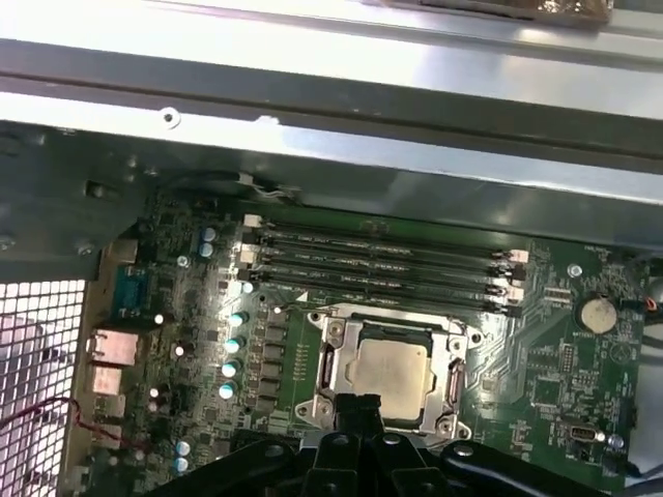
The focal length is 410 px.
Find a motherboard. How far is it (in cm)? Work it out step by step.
Location: (259, 310)
Edge pixels: (96, 343), (636, 361)
Apparent size = √((636 - 96)² + (361 - 343)²) = 540 px
Real size ≈ 30.2 cm
Depth = focal length · real size / apparent size = 410 · 30.2 / 540 = 22.9 cm
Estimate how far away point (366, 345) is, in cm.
23.2
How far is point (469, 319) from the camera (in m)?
0.24
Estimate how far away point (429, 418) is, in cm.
23.1
